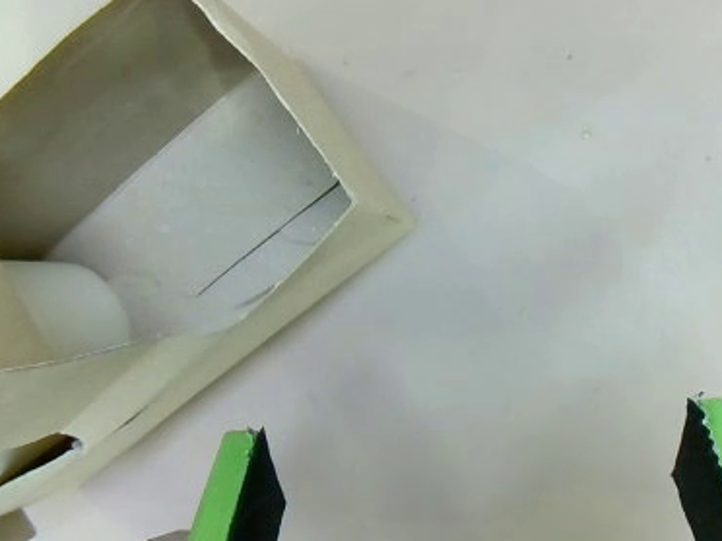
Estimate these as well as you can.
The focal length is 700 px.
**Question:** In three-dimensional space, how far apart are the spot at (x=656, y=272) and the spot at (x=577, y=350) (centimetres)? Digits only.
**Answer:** 3.8

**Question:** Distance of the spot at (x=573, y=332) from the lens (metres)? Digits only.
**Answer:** 0.229

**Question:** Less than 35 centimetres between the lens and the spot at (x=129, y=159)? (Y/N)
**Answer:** Y

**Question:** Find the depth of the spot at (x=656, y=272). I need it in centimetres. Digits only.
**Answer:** 22.2

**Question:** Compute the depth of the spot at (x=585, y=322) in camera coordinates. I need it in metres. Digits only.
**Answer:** 0.228

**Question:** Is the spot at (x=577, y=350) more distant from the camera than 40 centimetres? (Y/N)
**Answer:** N

